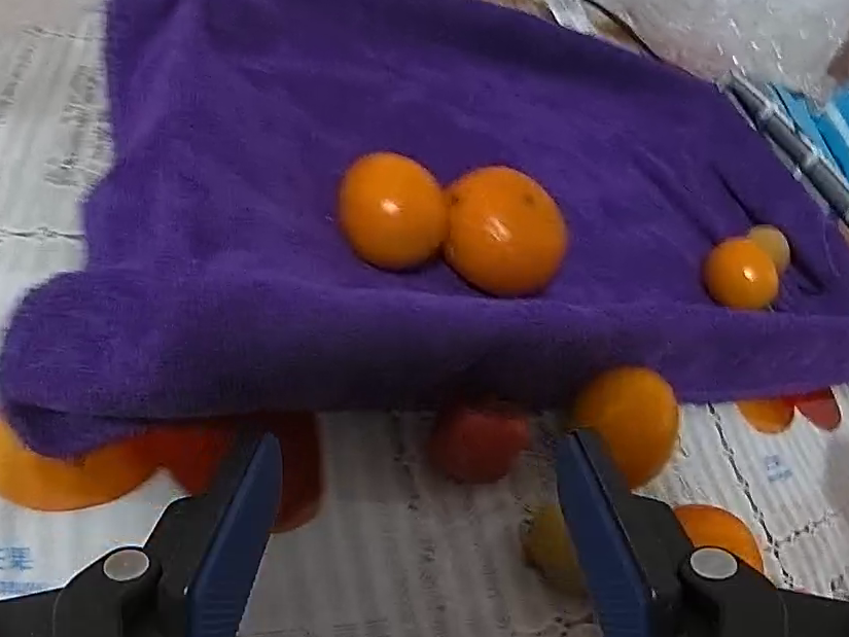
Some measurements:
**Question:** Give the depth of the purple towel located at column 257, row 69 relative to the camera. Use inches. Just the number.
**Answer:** 9

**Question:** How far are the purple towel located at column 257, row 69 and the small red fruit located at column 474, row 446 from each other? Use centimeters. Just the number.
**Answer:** 16

